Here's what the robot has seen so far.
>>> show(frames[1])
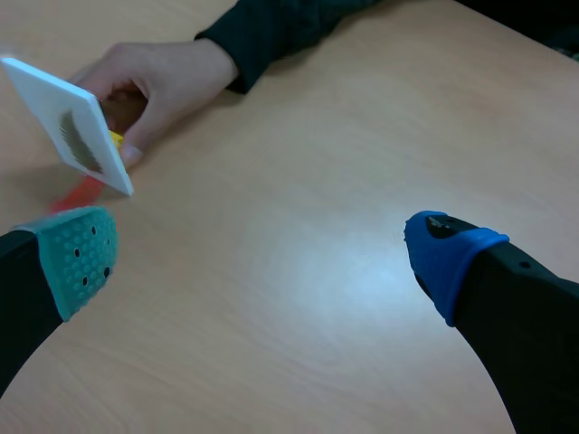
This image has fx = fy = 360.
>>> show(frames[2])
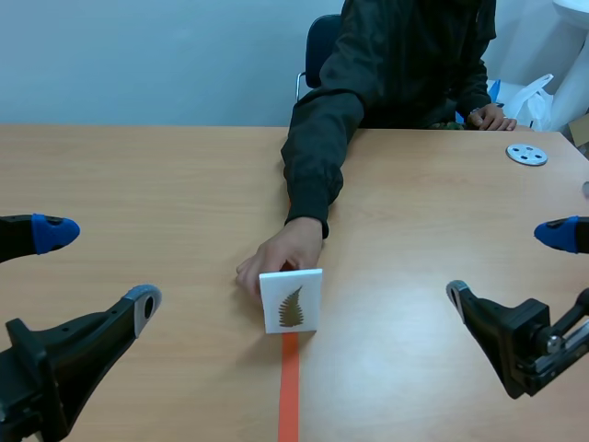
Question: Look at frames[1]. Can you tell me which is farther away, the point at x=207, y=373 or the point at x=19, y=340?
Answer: The point at x=207, y=373 is more distant.

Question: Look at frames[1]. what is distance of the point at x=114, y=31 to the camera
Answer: Looks like 15.1 in.

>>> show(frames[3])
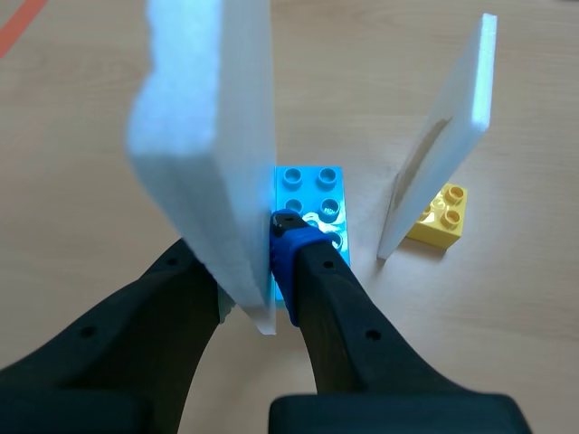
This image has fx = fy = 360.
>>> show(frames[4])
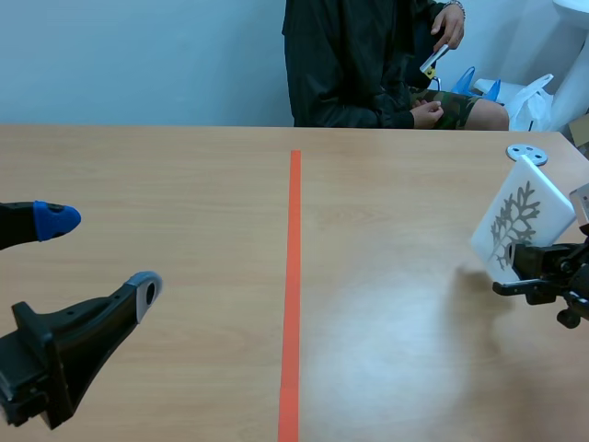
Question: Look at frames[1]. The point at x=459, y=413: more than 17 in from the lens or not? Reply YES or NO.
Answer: NO

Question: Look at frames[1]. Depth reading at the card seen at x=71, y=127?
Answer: The depth is 9.6 in.

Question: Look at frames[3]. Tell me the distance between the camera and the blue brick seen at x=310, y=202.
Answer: It's roughly 6.4 in from the lens.

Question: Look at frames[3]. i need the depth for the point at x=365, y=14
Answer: Around 12.5 in.

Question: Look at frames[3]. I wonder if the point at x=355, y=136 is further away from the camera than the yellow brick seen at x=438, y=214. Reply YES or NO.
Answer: YES

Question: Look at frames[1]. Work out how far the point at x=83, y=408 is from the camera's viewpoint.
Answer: Close to 9.3 in.

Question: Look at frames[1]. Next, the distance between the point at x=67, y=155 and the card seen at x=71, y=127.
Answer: 2.2 in or so.

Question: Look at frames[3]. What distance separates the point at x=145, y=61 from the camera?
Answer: The point at x=145, y=61 sits about 11.3 in away.

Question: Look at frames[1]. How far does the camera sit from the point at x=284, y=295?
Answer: Around 11.6 in.

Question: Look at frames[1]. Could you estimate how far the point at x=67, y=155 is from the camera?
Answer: 11.4 in, roughly.

